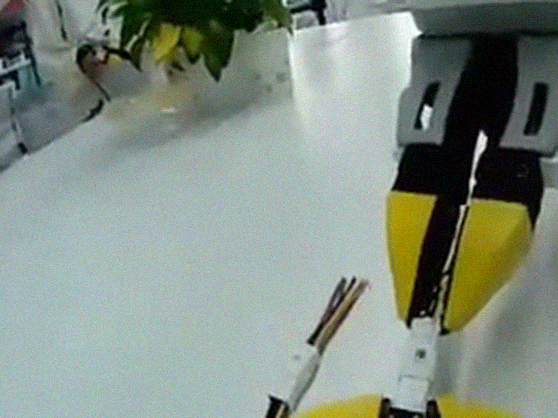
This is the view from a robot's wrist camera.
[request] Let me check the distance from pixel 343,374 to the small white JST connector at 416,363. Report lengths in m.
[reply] Measured point to point, pixel 343,374 and the small white JST connector at 416,363 are 0.076 m apart.
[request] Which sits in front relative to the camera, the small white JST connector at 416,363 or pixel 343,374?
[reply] Between the small white JST connector at 416,363 and pixel 343,374, the one that comes first in depth is the small white JST connector at 416,363.
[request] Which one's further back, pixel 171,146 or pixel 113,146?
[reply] Of pixel 171,146 and pixel 113,146, the one farther from the camera is pixel 113,146.
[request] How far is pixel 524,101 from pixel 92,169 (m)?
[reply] The vector from pixel 524,101 to pixel 92,169 has a length of 0.676 m.
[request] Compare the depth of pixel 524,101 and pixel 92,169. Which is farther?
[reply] Of pixel 524,101 and pixel 92,169, the one with the larger depth is pixel 92,169.
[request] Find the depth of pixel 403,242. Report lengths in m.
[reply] The distance between the camera and pixel 403,242 comes out to 0.159 m.
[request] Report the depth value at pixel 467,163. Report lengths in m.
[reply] Relative to the camera, pixel 467,163 sits at a depth of 0.172 m.
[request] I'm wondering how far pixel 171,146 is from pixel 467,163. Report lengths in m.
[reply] The real-world distance between pixel 467,163 and pixel 171,146 is approximately 0.549 m.
